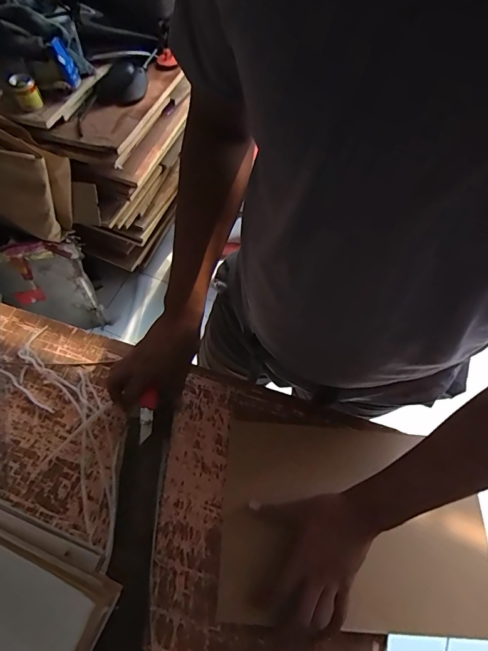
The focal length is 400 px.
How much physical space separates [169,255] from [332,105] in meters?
1.482

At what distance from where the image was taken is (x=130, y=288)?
1.722 meters

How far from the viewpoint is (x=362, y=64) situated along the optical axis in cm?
30.0

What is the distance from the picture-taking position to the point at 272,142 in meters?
0.310

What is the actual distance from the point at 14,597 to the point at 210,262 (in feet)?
1.260

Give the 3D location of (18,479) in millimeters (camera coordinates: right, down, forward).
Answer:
(-296, 202, 517)

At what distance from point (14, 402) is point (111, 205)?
0.777 m

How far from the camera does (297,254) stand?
0.339 metres

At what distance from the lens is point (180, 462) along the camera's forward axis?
0.543 m

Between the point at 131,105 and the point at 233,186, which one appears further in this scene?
the point at 131,105

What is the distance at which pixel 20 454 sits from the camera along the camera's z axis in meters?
0.532

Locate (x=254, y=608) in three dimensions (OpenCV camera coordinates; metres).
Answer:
(0.012, 0.324, 0.454)

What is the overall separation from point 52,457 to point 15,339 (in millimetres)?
205

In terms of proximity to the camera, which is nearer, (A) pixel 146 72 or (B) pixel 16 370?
(B) pixel 16 370

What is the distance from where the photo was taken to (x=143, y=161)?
3.807 feet

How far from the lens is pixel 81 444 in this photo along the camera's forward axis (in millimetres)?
543

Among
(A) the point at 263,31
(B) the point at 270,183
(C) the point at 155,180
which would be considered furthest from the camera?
(C) the point at 155,180

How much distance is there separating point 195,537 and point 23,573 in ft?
0.869

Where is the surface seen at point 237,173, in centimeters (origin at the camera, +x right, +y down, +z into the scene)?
(-0.9, -18.8, 49.2)

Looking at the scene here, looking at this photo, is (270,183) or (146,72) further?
(146,72)

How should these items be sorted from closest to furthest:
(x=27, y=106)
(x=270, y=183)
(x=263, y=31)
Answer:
1. (x=263, y=31)
2. (x=270, y=183)
3. (x=27, y=106)

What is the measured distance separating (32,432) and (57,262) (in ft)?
2.975

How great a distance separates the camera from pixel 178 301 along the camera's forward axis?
1.732ft
